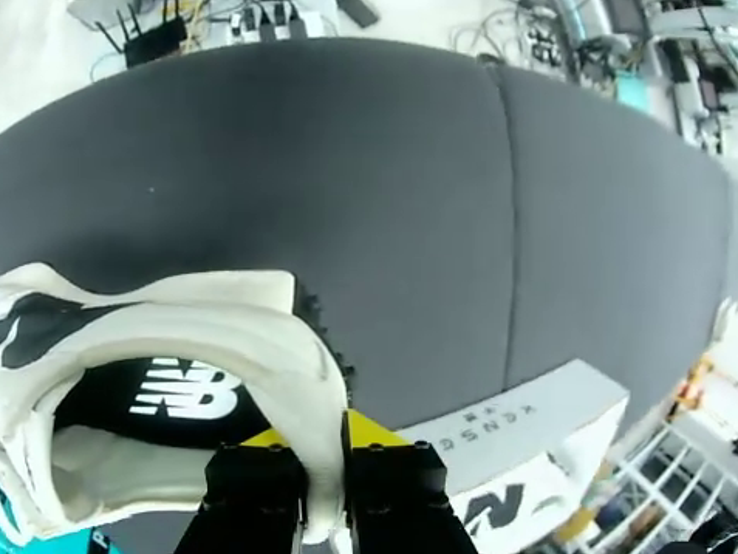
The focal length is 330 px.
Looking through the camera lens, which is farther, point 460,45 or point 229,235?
point 460,45

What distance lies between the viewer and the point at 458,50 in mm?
982

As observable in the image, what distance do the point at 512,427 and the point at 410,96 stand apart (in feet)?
1.09

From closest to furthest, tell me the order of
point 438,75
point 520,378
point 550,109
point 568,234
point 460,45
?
point 438,75 → point 550,109 → point 568,234 → point 520,378 → point 460,45

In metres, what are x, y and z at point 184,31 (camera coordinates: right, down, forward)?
(-0.493, -0.718, 0.626)

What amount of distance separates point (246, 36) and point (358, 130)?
2.533ft

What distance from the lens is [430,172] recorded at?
0.27m

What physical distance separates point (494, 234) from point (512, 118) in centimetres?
12.0

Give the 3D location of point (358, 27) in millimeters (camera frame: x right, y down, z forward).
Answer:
(-6, -836, 860)

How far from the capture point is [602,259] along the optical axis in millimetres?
356

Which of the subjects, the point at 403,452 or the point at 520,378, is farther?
the point at 520,378

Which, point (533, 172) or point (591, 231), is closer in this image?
point (533, 172)

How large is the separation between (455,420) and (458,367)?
0.198 feet

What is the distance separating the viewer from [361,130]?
24.2 cm

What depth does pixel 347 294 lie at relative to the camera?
27.0 centimetres

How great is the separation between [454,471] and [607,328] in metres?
0.33

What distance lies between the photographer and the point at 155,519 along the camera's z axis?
0.27 metres

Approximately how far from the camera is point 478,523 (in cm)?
32.5

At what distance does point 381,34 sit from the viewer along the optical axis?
890mm

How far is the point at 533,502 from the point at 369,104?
1.664 ft

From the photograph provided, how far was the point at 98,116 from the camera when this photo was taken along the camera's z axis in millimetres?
176

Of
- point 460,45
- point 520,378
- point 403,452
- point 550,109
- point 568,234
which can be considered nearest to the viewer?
point 403,452

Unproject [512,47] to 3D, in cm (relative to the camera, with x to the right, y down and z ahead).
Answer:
(63.9, -96.2, 103.1)
